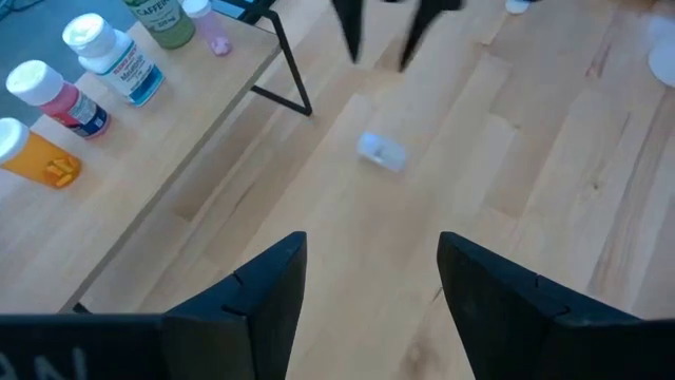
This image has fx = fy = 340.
**Question:** Please estimate how far pixel (464, 319) lies from pixel (233, 124). I need it in centimeters. Format: JSON
**Answer:** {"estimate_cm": 50.5}

**Question:** How far off is pixel (538, 286) from whoever took this picture in centimeters? Format: JSON
**Answer:** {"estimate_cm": 7.0}

**Question:** How far is pixel (464, 319) from where the picture was taken in centimeters? Format: JSON
**Answer:** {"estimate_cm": 8.9}

**Question:** Please report how much more distance separates the camera from pixel (407, 133) than from pixel (127, 38). I need it in centimeters. Format: JSON
**Answer:** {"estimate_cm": 15.7}

